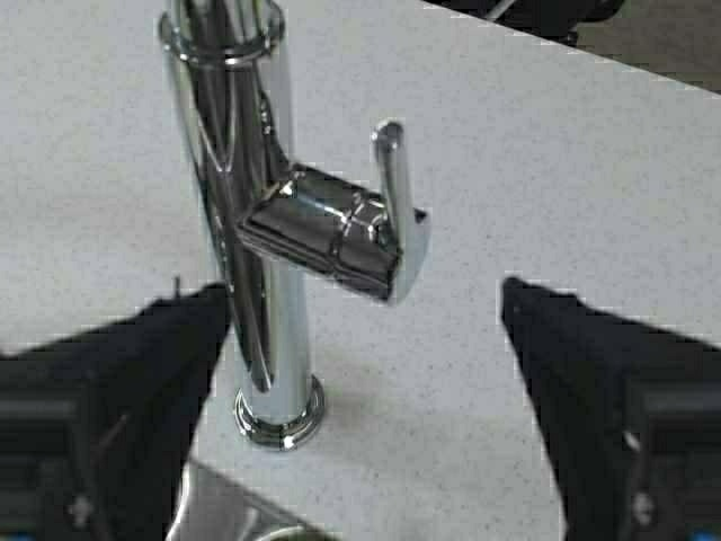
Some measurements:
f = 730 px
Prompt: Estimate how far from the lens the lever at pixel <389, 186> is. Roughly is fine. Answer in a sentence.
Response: It's roughly 0.22 meters from the lens.

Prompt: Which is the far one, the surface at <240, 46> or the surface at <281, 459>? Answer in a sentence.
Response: The surface at <281, 459> is further away.

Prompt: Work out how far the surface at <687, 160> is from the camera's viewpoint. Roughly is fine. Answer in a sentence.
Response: The surface at <687, 160> sits about 0.58 meters away.

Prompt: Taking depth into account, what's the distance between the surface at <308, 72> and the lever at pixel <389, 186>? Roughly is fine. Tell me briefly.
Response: Roughly 0.44 meters in a straight line.

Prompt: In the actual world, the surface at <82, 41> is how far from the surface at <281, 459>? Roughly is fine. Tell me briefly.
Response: About 0.43 meters, straight-line.

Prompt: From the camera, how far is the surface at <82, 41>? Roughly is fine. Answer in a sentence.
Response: It's roughly 0.64 meters from the lens.

